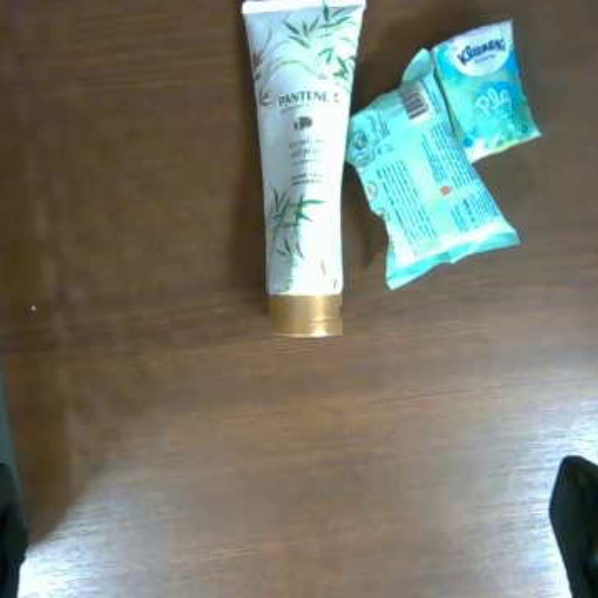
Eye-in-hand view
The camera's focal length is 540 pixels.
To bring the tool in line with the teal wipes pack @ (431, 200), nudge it right.
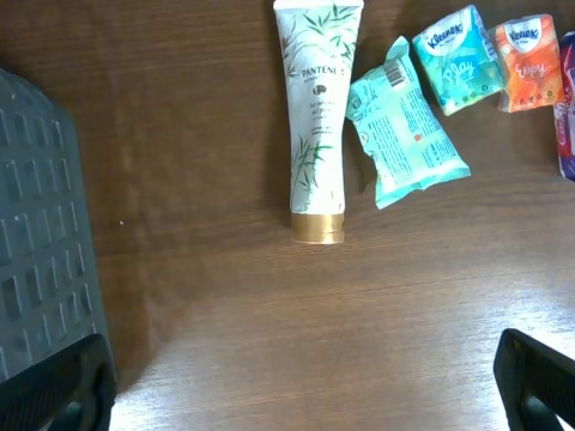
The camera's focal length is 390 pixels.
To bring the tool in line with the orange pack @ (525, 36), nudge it right.
